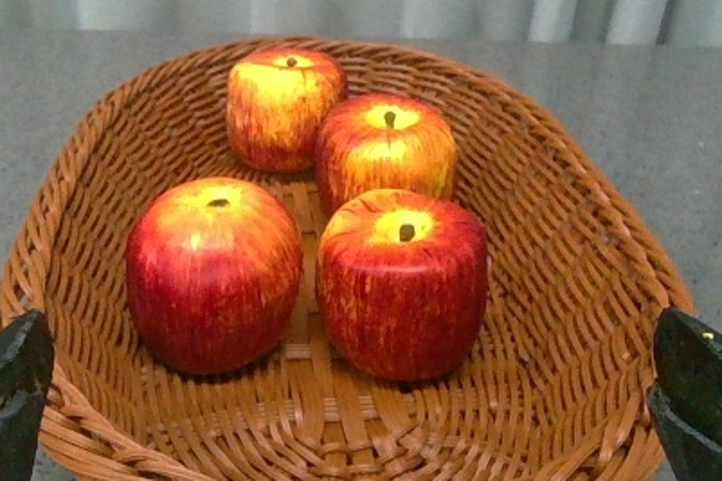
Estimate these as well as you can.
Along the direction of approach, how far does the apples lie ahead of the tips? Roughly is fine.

12 cm

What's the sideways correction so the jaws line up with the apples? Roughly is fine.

Right: 3 cm

